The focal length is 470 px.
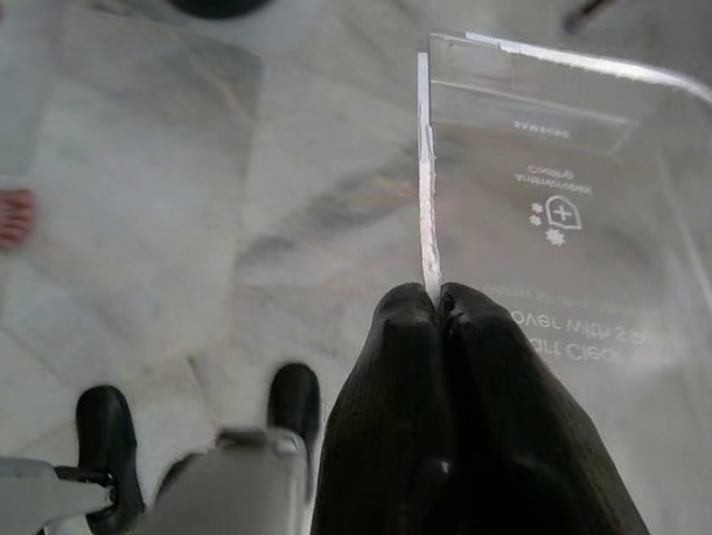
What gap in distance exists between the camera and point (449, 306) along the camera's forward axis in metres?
0.08

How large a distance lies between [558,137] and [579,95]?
0.01 metres

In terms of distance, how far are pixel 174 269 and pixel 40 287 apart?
19.5 centimetres

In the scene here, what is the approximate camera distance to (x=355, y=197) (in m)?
0.70

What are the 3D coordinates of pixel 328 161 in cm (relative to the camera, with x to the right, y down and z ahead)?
(-4.1, -15.8, 71.1)

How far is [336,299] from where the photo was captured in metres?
0.68

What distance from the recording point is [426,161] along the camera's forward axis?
11.7 centimetres

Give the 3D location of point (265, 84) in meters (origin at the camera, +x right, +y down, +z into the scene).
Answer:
(-0.143, -0.289, 0.750)

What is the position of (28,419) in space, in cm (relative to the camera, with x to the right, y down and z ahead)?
(-45.0, 20.9, 65.5)

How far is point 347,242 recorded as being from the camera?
0.69 m

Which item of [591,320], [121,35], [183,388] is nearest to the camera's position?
[591,320]

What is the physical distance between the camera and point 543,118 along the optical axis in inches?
5.85

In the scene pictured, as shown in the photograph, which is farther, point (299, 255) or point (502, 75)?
point (299, 255)

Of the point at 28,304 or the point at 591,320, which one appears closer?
the point at 591,320

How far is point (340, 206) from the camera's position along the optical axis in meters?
0.70

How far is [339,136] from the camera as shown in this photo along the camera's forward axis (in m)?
0.72

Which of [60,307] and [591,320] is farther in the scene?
[60,307]

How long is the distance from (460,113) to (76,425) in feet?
1.97

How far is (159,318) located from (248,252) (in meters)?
0.15

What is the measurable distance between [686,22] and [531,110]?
1.01 metres

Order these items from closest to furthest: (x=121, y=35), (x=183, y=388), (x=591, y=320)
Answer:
1. (x=591, y=320)
2. (x=183, y=388)
3. (x=121, y=35)

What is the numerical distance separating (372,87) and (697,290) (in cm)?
67.0

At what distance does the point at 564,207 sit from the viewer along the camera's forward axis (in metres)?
0.14
